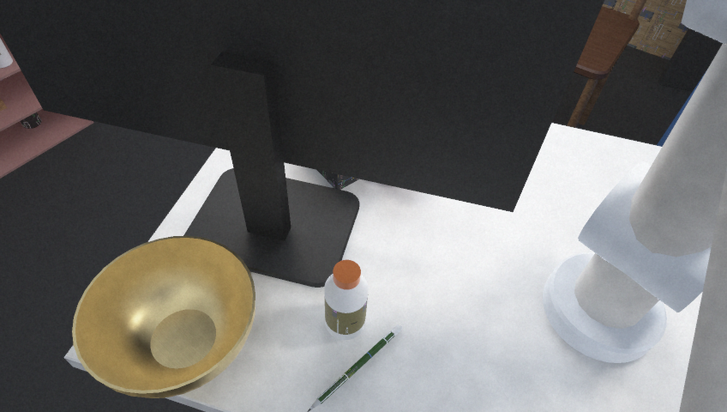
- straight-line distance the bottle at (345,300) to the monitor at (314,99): 0.218 m
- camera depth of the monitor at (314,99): 0.520 m
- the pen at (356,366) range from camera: 0.576 m
